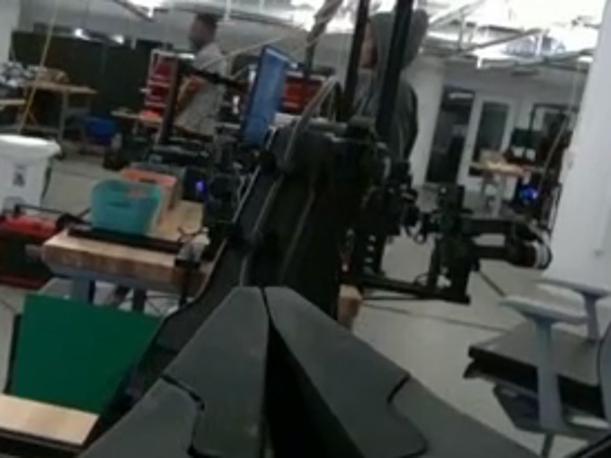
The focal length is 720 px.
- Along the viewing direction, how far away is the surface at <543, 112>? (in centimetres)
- 536.2 centimetres
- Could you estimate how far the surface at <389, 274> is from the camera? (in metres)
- 2.125 metres
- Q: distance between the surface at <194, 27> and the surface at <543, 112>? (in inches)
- 102.0 inches
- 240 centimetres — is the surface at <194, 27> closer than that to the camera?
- no
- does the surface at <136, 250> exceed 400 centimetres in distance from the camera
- no
